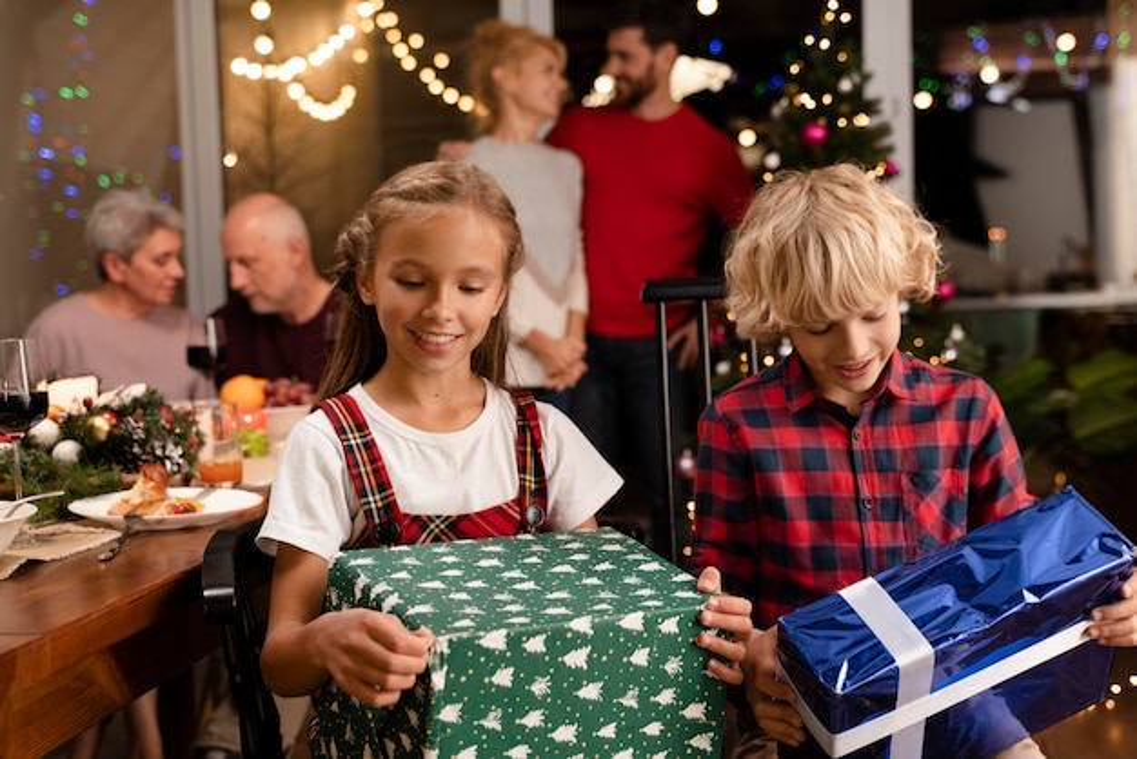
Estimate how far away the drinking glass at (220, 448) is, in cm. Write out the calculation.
Edge pixels: (219, 400), (220, 486)
Real size ≈ 15.0 cm
Apparent size = √((220 − 219)² + (486 − 400)²) = 86 px
Focal length ≈ 1360 px
Distance from the camera = focal length × real size / apparent size = 1360 × 15.0 / 86 = 237.2 cm
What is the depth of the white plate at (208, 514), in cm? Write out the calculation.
Edge pixels: (68, 508), (258, 508)
Real size ≈ 27.3 cm
Apparent size = 258 − 68 = 190 px
Distance from the camera = focal length × real size / apparent size = 1360 × 27.3 / 190 = 195.4 cm
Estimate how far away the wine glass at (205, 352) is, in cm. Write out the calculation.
Edge pixels: (210, 316), (210, 379)
Real size ≈ 12.3 cm
Apparent size = 379 − 316 = 63 px
Distance from the camera = focal length × real size / apparent size = 1360 × 12.3 / 63 = 265.5 cm
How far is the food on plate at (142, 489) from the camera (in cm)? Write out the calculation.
Edge pixels: (160, 464), (120, 516)
Real size ≈ 9.3 cm
Apparent size = √((160 − 120)² + (516 − 464)²) = 66 px
Distance from the camera = focal length × real size / apparent size = 1360 × 9.3 / 66 = 191.6 cm
